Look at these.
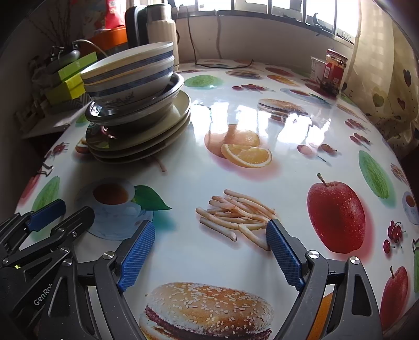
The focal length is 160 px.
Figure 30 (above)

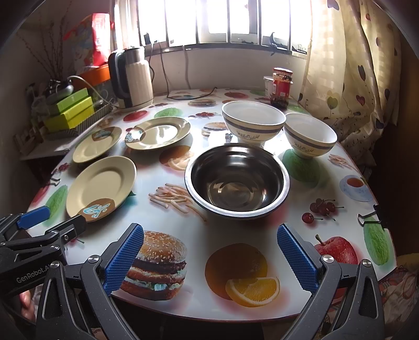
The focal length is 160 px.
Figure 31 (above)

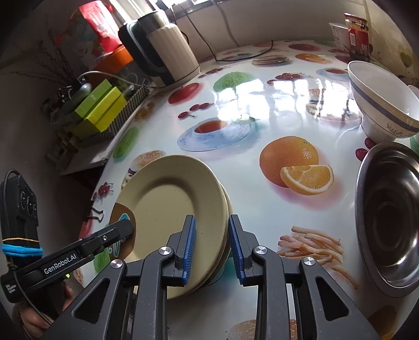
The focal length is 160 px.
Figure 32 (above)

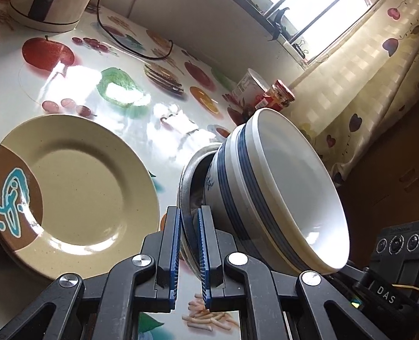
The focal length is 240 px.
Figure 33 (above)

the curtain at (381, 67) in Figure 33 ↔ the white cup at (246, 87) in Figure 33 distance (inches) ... 20
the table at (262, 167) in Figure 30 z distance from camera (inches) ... 6
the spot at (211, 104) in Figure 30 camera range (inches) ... 9
